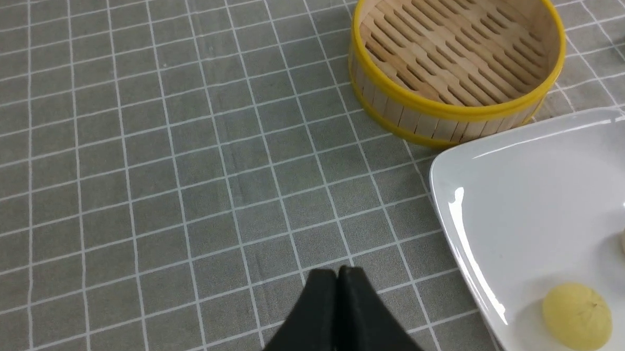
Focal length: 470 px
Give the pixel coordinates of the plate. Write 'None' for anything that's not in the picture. (528, 183)
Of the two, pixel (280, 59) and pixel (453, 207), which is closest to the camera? pixel (453, 207)
